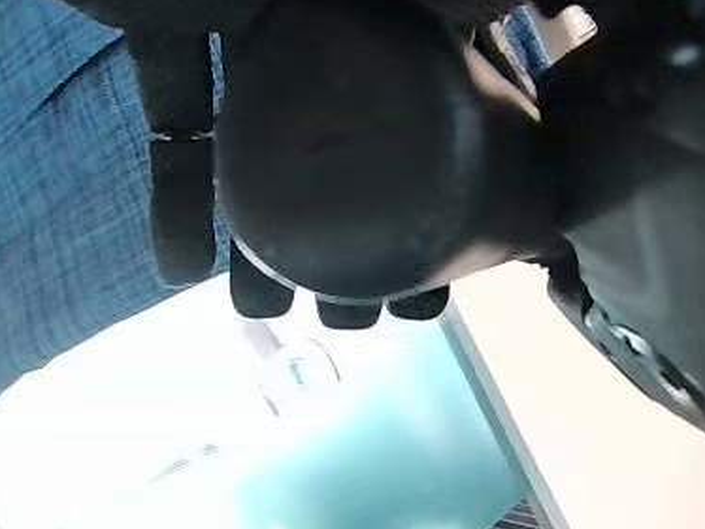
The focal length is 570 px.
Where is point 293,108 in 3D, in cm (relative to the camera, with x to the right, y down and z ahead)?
(-0.6, -1.7, 6.0)

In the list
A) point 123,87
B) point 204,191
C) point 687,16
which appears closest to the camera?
point 687,16

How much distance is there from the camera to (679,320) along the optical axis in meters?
0.066

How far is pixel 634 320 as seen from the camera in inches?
2.92

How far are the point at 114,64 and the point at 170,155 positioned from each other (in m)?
0.130

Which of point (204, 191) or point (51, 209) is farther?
point (51, 209)

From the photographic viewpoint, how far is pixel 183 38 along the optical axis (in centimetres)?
9.5

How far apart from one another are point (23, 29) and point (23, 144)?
5.2cm

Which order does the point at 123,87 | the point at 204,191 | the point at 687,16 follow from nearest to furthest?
the point at 687,16
the point at 204,191
the point at 123,87

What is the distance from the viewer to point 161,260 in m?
0.131

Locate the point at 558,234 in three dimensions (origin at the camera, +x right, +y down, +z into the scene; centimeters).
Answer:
(2.8, -0.4, 7.9)

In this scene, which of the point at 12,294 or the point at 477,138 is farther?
the point at 12,294

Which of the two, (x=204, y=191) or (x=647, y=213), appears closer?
(x=647, y=213)

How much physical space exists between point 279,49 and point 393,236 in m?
0.024

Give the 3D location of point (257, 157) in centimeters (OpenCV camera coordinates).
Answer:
(-1.1, -1.2, 6.2)

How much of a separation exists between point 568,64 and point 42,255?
0.785 ft

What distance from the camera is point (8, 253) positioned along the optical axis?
25.6 centimetres

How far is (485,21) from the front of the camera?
2.62 inches

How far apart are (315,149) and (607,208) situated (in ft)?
0.112

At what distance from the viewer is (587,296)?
8.7 centimetres

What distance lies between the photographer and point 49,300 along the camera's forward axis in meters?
0.241

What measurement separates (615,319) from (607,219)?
0.018 metres

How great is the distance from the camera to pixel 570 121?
67 millimetres
